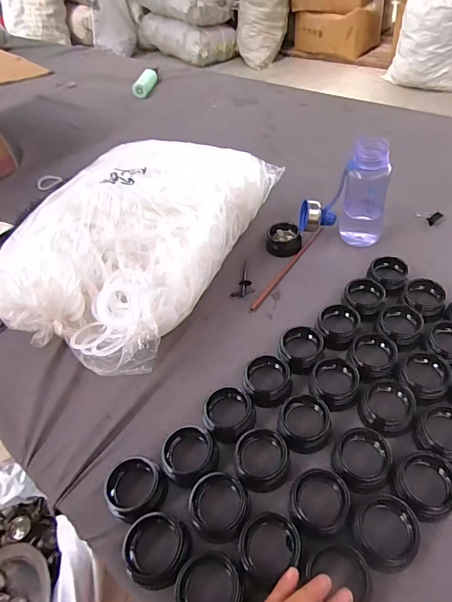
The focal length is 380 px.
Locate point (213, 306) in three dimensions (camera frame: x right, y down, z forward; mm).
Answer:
(-18, 9, 622)

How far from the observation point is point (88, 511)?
45.2 centimetres

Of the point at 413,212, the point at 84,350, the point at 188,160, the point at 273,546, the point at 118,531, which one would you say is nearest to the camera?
the point at 273,546

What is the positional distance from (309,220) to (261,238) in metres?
0.108

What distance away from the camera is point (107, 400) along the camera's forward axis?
20.60 inches

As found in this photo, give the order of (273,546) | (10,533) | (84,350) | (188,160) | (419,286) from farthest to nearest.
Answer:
(10,533) → (188,160) → (419,286) → (84,350) → (273,546)

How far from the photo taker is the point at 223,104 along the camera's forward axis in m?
1.199

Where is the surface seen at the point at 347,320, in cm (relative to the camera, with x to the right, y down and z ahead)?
(18.3, 2.9, 55.3)

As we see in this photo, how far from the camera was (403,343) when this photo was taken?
535 millimetres

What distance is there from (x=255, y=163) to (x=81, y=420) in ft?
1.687

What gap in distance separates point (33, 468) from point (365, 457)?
1.349 ft

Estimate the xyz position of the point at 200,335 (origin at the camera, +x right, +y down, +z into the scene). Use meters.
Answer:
(-0.037, 0.052, 0.584)

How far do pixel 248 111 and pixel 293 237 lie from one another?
66.1 centimetres

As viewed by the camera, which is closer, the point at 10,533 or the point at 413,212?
the point at 413,212

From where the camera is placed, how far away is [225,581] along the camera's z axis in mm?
381

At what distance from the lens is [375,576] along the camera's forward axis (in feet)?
1.200

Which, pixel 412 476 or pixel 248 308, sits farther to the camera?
pixel 248 308

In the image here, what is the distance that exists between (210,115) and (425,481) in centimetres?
116.6

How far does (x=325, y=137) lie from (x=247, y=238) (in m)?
0.434

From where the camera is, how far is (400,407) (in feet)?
1.504

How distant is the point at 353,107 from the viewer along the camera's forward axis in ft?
3.485

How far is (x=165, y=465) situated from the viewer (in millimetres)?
454
